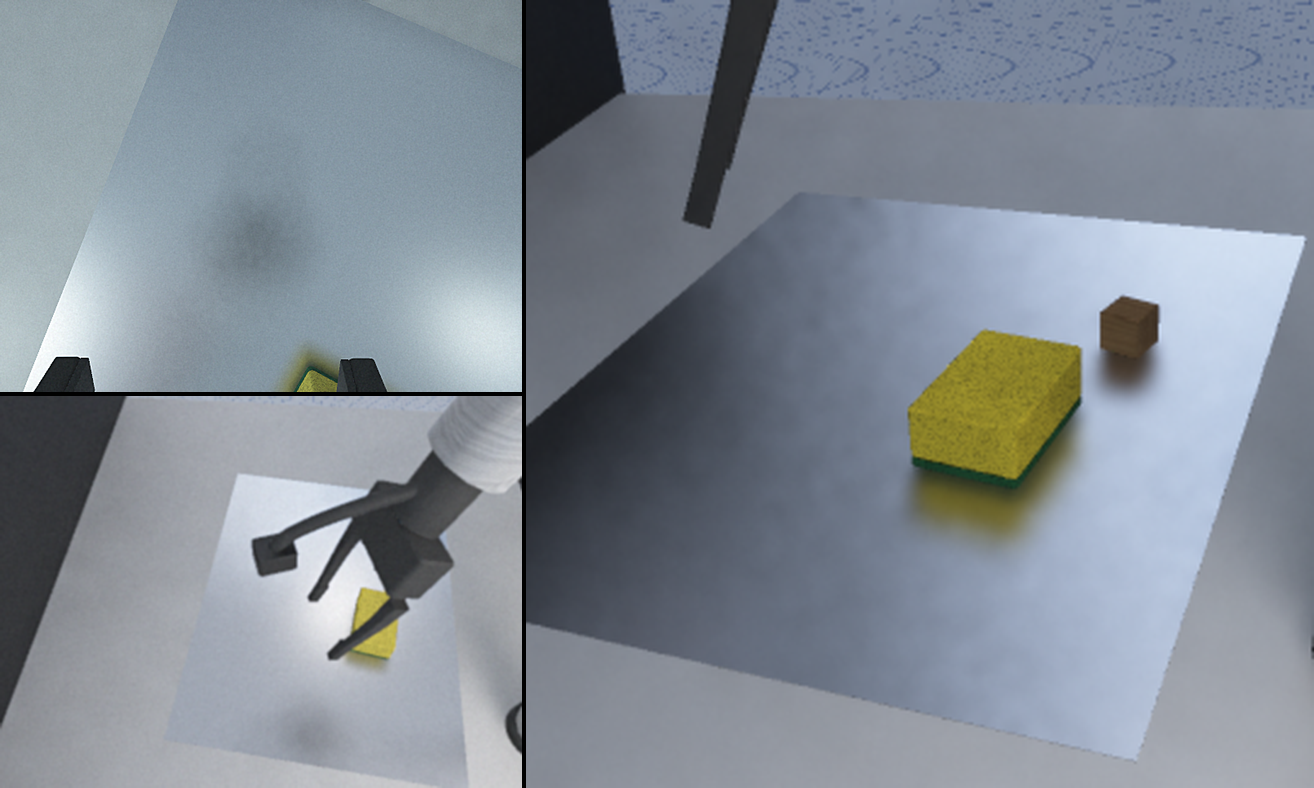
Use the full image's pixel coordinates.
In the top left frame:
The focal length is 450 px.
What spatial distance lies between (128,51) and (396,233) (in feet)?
0.770

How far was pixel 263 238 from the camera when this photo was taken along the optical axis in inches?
12.84

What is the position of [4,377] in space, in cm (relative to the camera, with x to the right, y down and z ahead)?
(-19.3, 13.6, 33.5)

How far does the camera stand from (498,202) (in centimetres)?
32.3

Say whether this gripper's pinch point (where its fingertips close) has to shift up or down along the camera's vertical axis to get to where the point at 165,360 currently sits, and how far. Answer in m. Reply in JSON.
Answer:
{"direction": "down", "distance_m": 0.071}

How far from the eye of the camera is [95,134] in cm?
32.3

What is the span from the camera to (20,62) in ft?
1.051

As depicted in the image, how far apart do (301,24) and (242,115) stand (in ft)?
0.251

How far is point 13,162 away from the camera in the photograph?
325 millimetres

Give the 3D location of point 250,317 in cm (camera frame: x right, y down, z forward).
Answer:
(-0.8, 9.0, 33.0)

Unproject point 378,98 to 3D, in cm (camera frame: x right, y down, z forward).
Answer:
(8.4, -7.0, 31.9)

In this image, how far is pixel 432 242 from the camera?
32.5cm

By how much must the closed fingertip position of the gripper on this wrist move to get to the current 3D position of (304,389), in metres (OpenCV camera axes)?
(0.044, 0.084, 0.184)

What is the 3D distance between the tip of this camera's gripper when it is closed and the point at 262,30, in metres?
0.254

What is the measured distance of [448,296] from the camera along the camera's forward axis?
32.8 cm

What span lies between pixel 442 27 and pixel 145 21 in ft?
0.693

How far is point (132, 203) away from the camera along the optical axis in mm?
325

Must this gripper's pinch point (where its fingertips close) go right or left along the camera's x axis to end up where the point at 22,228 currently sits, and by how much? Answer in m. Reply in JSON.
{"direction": "left", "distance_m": 0.162}

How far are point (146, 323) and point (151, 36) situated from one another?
208 millimetres

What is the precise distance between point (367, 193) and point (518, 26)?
0.520 feet

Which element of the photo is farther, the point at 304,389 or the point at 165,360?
the point at 165,360

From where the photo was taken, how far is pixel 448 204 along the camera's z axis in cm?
32.4

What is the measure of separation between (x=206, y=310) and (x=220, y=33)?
20.1 cm
